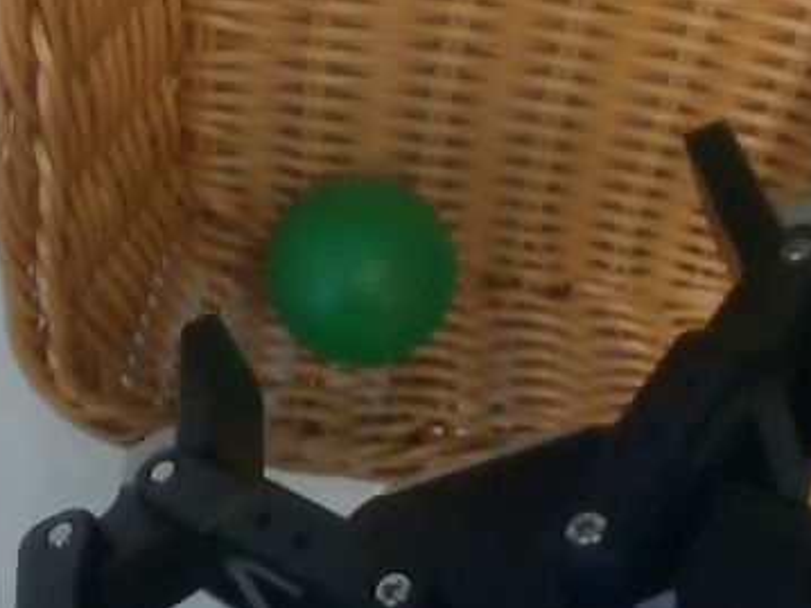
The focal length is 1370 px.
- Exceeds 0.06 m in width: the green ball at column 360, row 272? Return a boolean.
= False
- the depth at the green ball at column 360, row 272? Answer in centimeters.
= 30.7
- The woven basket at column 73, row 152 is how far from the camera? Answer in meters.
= 0.277
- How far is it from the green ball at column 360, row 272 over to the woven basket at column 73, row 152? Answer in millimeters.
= 69
